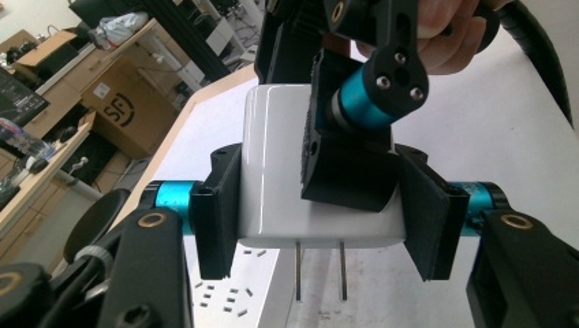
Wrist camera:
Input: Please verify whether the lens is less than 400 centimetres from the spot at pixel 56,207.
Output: yes
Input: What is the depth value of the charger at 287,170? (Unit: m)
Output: 0.095
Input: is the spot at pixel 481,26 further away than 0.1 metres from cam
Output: yes
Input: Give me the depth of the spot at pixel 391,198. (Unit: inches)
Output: 3.7
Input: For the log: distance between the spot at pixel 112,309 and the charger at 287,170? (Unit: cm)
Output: 5.9
